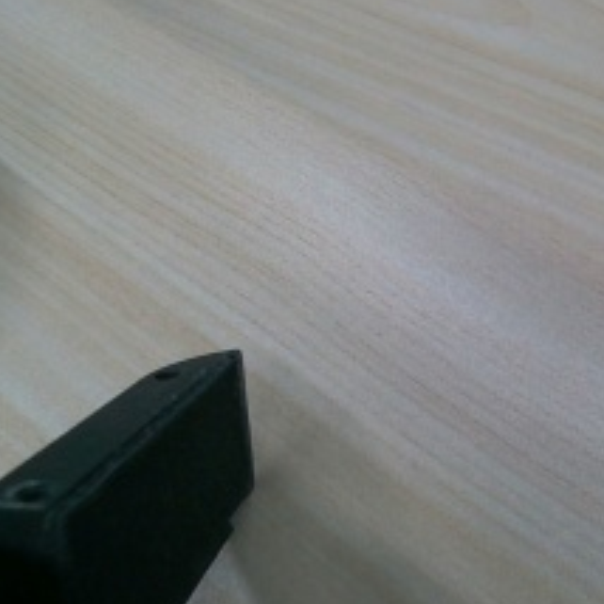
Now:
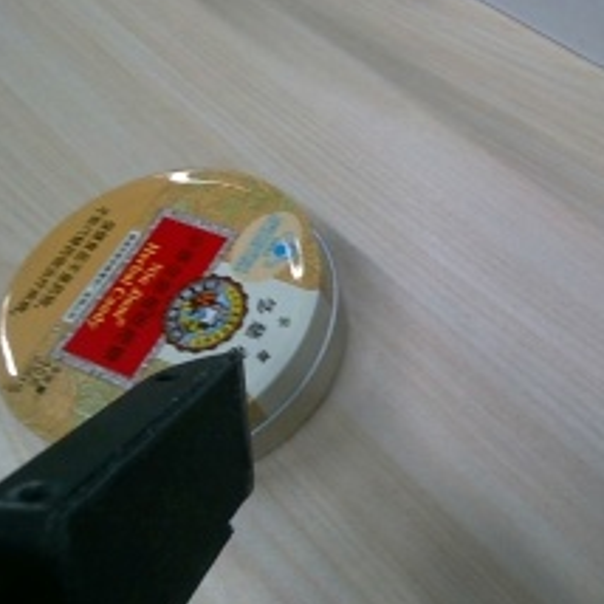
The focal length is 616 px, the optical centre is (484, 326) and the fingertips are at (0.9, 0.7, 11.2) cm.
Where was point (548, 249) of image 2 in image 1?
[225, 131]
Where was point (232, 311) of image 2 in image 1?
out of view
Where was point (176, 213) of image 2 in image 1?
out of view
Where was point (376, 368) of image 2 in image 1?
out of view
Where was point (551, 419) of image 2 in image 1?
[203, 314]
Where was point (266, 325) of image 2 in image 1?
out of view
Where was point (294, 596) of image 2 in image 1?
out of view
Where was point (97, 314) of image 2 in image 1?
out of view
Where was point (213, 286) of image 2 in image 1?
out of view
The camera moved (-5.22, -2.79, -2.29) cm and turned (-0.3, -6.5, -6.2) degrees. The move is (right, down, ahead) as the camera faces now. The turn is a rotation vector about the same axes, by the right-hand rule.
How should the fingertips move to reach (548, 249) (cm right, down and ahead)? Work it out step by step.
Match in image 1: (225, 131)
Lens distortion: small
With the camera's turn undone = (225, 131) rotated by (0.3, 6.5, 6.2) degrees = (325, 113)
Parallax in x = 325 − 548 = -223 px
Pixels from centre = 325 − 484 = -159 px
Depth = (focal length × move right − pixels from centre × move ahead) ÷ parallax = (616 × (-5.22) − (-159) × (-2.29)) ÷ (-223) = (-3215.52 − 364.11) ÷ (-223) = -3579.63 ÷ (-223) = 16.1 cm
Right of the camera = (x − centre x) × depth ÷ focal length = (548 − 484) × 16.1 ÷ 616 = 1.7 cm
Down from the camera = (y − centre y) × depth ÷ focal length = (249 − 326) × 16.1 ÷ 616 = -2.0 cm
From the fingertips = (right, down, depth) − fingertips = (1.7, -2.0, 16.1) − (0.9, 0.7, 11.2) = (0.8, -2.7, 4.9) cm
Between the fingers? no
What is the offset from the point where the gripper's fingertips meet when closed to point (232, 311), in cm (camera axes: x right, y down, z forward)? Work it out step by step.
Match in image 1: out of view, so can't triangulate
Estimated depth ≈ 12.7 cm
Right of the camera = (x − centre x) × depth ÷ focal length = (232 − 484) × 12.7 ÷ 616 = -5.2 cm
Down from the camera = (y − centre y) × depth ÷ focal length = (311 − 326) × 12.7 ÷ 616 = -0.3 cm
From the fingertips = (right, down, depth) − fingertips = (-5.2, -0.3, 12.7) − (0.9, 0.7, 11.2) = (-6.1, -1.0, 1.5) cm
Between the fingers? no
